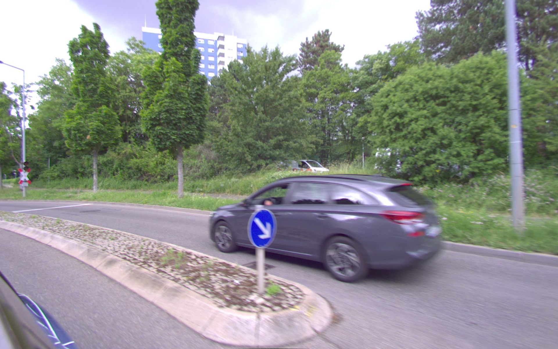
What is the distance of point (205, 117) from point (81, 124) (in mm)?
10388

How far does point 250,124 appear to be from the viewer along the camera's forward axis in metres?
24.2

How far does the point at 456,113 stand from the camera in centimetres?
1143

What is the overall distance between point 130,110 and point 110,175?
6.93 m

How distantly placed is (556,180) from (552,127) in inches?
84.0

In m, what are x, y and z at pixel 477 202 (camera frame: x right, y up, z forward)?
(2.19, -0.30, 3.12)

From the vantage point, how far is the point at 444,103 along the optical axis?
37.2ft

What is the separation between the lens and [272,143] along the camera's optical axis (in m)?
21.2

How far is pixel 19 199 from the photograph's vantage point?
22197 millimetres

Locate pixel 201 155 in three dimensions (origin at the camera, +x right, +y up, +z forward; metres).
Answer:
(-5.76, 1.37, 22.82)

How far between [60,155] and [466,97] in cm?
3996

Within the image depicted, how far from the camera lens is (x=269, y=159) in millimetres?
21736

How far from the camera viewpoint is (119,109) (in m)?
29.3

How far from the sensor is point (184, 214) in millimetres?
11502

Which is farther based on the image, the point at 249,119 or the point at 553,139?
the point at 249,119

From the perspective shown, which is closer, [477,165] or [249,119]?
[477,165]

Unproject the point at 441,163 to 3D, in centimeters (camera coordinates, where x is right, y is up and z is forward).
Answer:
(614, 35, 1066)

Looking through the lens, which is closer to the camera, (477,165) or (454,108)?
(477,165)

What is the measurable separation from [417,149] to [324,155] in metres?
20.4

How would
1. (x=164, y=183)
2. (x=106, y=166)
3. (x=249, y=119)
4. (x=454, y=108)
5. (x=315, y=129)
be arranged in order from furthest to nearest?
(x=315, y=129), (x=106, y=166), (x=164, y=183), (x=249, y=119), (x=454, y=108)

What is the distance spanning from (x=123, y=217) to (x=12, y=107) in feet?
85.8

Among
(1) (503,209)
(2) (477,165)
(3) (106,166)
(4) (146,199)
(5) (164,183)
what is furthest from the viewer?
(3) (106,166)

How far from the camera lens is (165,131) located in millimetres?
13669
